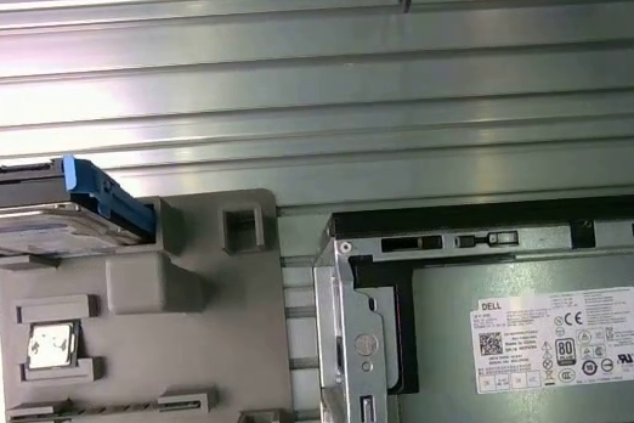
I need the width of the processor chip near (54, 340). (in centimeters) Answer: approx. 3.6cm
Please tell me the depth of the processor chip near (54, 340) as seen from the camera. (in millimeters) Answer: approx. 356mm
